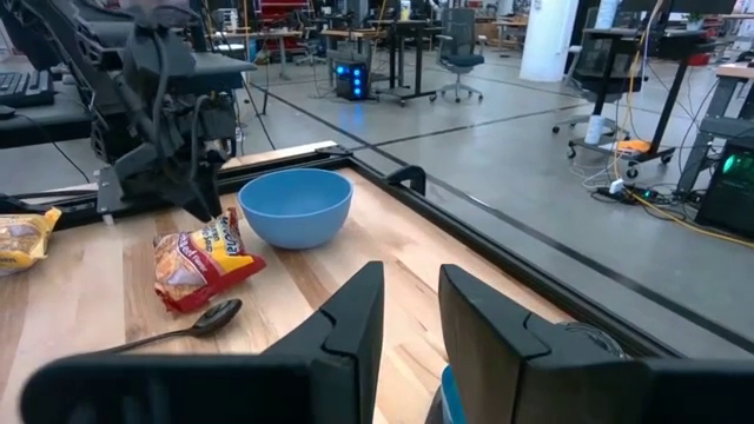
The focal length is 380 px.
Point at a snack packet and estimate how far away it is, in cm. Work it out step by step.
Position in the image: (198, 264)
Edges: (185, 232), (219, 292)
Size in pixels = sqrt((219 - 185)**2 + (292 - 232)**2) = 69 px
Real size ~ 8.0 cm
Depth = focal length * real size / size in pixels = 380 * 8.0 / 69 = 44.1 cm
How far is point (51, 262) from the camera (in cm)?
49.0
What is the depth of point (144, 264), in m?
0.49
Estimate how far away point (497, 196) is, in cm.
270.7
